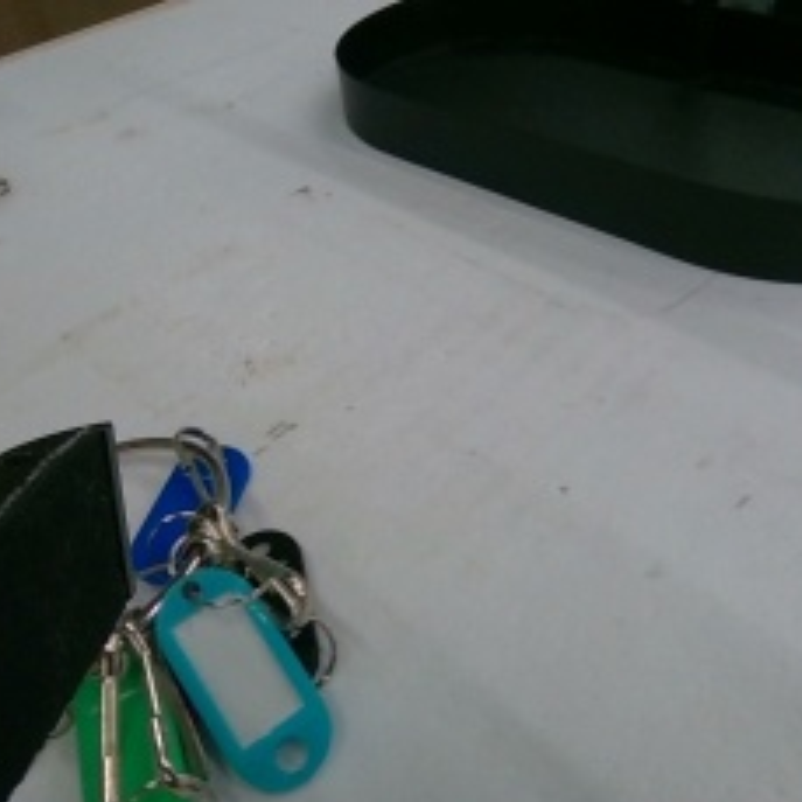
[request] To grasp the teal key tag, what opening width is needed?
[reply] The teal key tag is roughly 2.1 centimetres across.
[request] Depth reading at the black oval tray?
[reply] The distance between the lens and the black oval tray is 31.5 centimetres.
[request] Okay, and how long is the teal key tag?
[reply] The maximum extent of the teal key tag is roughly 4.8 centimetres.
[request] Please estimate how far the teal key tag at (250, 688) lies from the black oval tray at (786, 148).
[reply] The segment joining the teal key tag at (250, 688) and the black oval tray at (786, 148) has a length of 30.0 centimetres.
